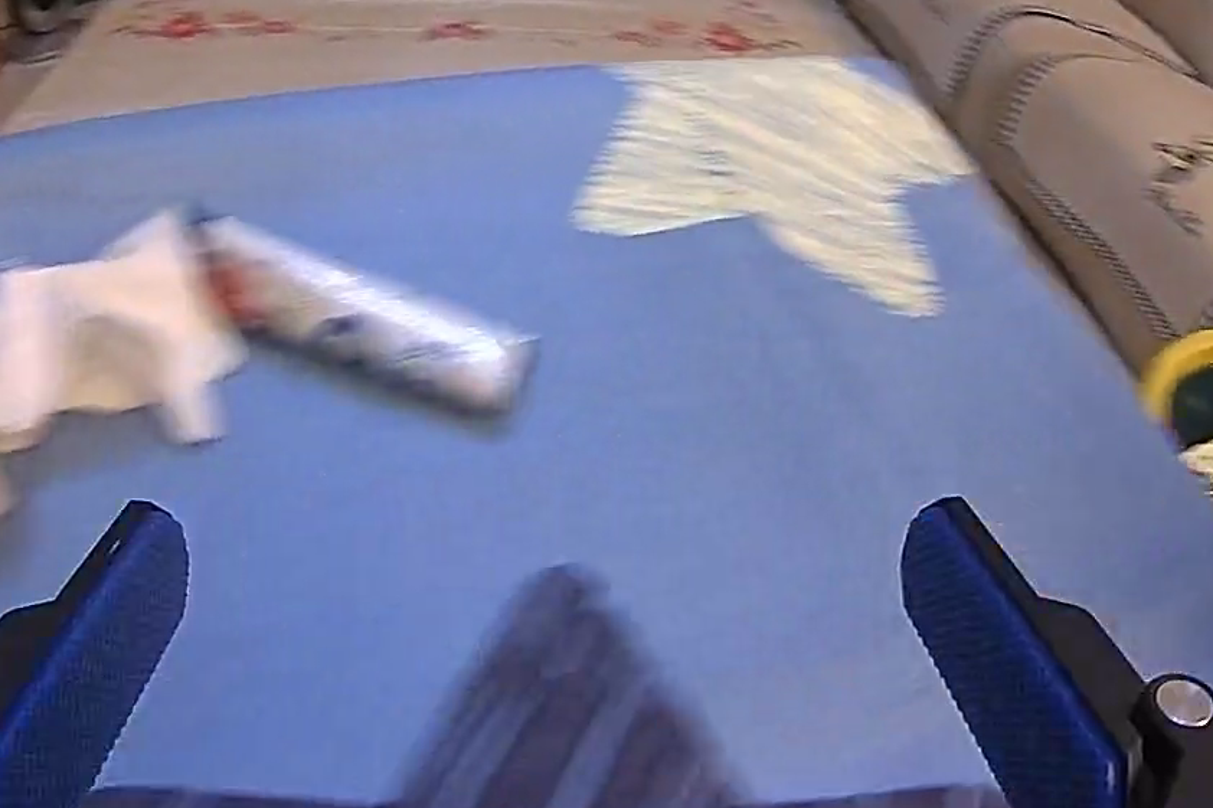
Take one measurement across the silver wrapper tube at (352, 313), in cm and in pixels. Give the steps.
True span ≈ 3.1 cm
Endpoints: (331, 368), (368, 274)
Span in the image = √((368 - 331)² + (368 - 274)²) = 101 px
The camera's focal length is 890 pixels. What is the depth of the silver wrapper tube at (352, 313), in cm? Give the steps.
Distance from the camera = focal length × true span / span in the image = 890 × 3.1 / 101 = 27.3 cm
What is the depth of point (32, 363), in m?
0.216
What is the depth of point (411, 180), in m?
0.346
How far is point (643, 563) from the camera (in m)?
0.230
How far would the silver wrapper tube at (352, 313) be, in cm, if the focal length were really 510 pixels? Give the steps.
Distance from the camera = focal length × true span / span in the image = 510 × 3.1 / 101 = 15.7 cm
